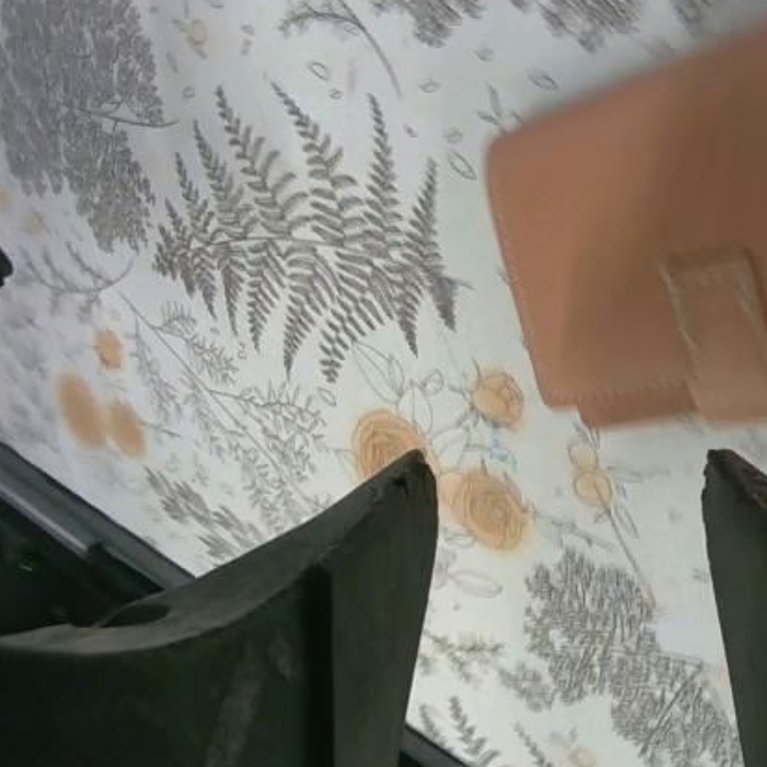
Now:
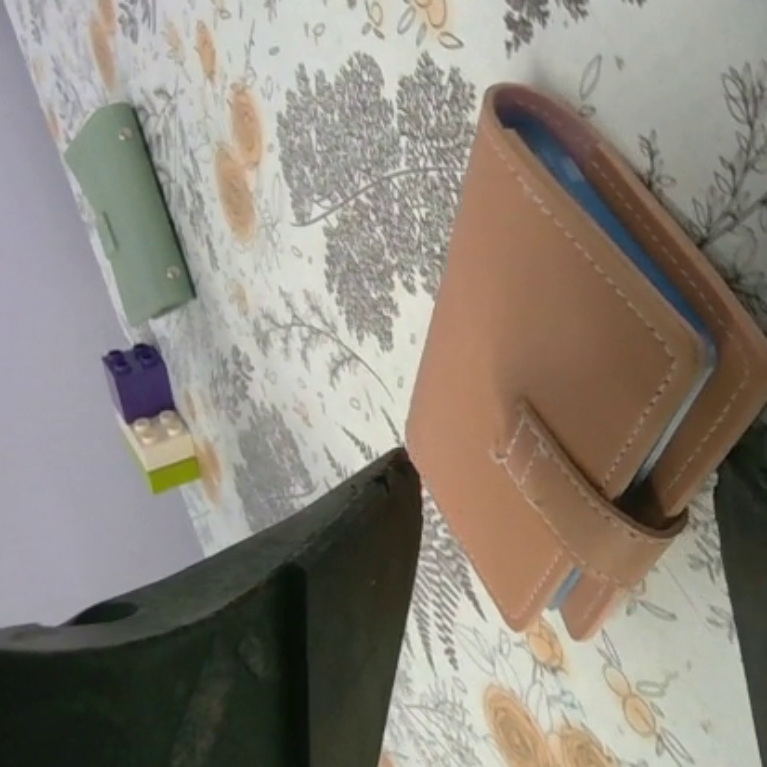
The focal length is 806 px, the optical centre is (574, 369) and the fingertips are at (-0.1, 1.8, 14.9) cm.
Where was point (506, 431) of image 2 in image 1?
[690, 260]
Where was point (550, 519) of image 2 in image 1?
[696, 344]
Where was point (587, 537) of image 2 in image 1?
[723, 375]
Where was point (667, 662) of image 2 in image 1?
[663, 461]
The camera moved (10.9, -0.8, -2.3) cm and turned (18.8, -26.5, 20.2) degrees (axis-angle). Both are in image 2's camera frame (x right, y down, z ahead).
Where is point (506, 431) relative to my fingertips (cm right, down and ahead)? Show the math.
Match in image 1: (690, 260)
Lens distortion: small
Without the rotation = (690, 260) rotated by (-18.8, 26.5, -20.2) degrees = (1120, 415)
Parallax in x = 1120 - 506 = 614 px
Pixels from centre = 1120 - 574 = 546 px
Depth = (focal length · move right - pixels from centre · move ahead) / parallax = (806 · 10.9 - 546 · (-2.3)) / 614 = (8785.4 - (-1255.8)) / 614 = 10041.2 / 614 = 16.4 cm
Right of the camera = (x - centre x) · depth / focal length = (506 - 574) · 16.4 / 806 = -1.4 cm
Down from the camera = (y - centre y) · depth / focal length = (431 - 369) · 16.4 / 806 = 1.3 cm
From the fingertips = (right, down, depth) - fingertips = (-1.4, 1.3, 16.4) - (-0.1, 1.8, 14.9) = (-1.3, -0.5, 1.5) cm
Between the fingers? maybe
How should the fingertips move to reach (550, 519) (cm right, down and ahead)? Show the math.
Match in image 1: (696, 344)
Lens distortion: small
Without the rotation = (696, 344) rotated by (-18.8, 26.5, -20.2) degrees = (1182, 508)
Parallax in x = 1182 - 550 = 632 px
Pixels from centre = 1182 - 574 = 608 px
Depth = (focal length · move right - pixels from centre · move ahead) / parallax = (806 · 10.9 - 608 · (-2.3)) / 632 = (8785.4 - (-1398.4)) / 632 = 10183.8 / 632 = 16.1 cm
Right of the camera = (x - centre x) · depth / focal length = (550 - 574) · 16.1 / 806 = -0.5 cm
Down from the camera = (y - centre y) · depth / focal length = (519 - 369) · 16.1 / 806 = 3.0 cm
From the fingertips = (right, down, depth) - fingertips = (-0.5, 3.0, 16.1) - (-0.1, 1.8, 14.9) = (-0.4, 1.2, 1.2) cm
Between the fingers? maybe
